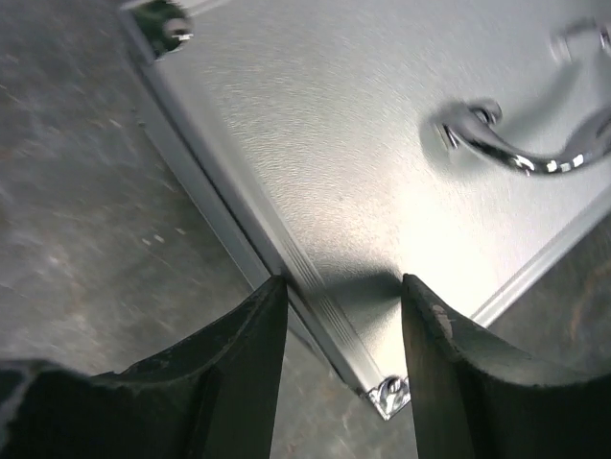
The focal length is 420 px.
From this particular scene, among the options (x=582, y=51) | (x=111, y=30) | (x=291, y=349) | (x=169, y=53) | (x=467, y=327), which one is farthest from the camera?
(x=291, y=349)

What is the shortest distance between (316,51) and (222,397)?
107 mm

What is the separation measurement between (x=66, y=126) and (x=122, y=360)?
14.3cm

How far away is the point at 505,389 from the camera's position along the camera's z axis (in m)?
0.048

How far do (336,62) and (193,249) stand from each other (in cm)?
17.8

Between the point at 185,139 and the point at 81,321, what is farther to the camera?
the point at 81,321

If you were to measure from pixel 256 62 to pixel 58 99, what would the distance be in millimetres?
171

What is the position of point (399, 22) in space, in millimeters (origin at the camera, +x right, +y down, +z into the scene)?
(33, -72, 141)

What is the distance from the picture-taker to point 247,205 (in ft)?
0.430

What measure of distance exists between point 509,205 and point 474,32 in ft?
0.230

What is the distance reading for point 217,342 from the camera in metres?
0.087

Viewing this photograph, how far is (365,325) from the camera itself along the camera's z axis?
0.481 ft

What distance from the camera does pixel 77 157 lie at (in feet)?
0.824

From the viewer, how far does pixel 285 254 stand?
5.33 inches

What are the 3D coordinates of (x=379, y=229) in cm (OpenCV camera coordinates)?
(2.6, 0.0, 14.6)

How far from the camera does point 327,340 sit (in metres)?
0.145

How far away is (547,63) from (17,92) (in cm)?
26.6

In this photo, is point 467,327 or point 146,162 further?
point 146,162

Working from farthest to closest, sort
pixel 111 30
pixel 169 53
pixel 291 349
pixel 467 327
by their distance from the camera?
pixel 291 349 > pixel 111 30 > pixel 169 53 > pixel 467 327

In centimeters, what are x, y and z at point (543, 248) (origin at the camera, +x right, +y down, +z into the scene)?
(10.6, 0.8, 17.5)

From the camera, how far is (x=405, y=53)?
0.468 feet

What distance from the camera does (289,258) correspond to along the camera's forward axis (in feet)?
0.445

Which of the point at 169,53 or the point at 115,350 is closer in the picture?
the point at 169,53
